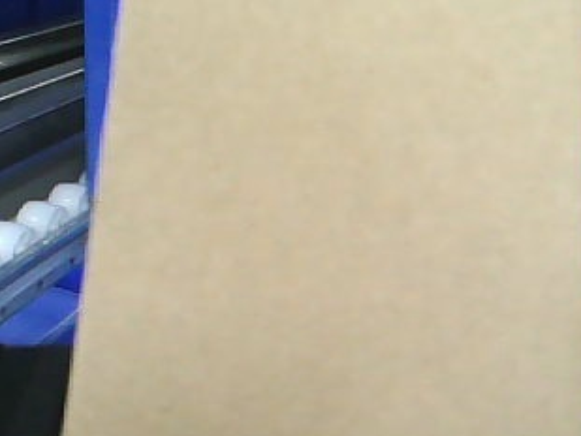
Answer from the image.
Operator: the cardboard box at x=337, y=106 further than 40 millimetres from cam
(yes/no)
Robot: Yes.
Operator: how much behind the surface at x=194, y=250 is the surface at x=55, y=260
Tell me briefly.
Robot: The surface at x=55, y=260 is 496 millimetres farther back.
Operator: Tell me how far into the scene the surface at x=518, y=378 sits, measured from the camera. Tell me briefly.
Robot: About 86 millimetres.
